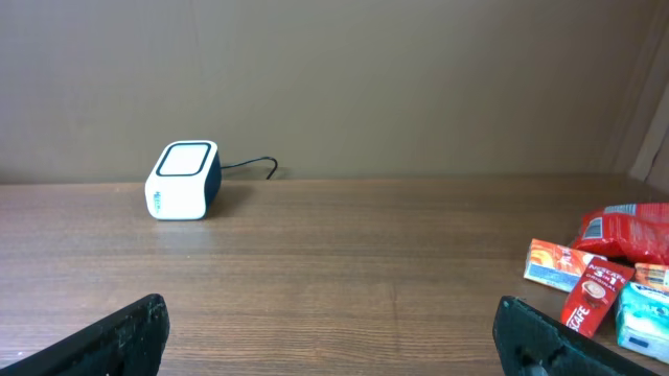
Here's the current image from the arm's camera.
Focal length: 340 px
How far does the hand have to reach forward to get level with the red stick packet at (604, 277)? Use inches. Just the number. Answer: 7.6
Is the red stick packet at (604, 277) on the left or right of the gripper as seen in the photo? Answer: right
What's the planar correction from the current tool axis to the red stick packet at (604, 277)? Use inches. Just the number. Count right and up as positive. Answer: (10.5, -5.7)
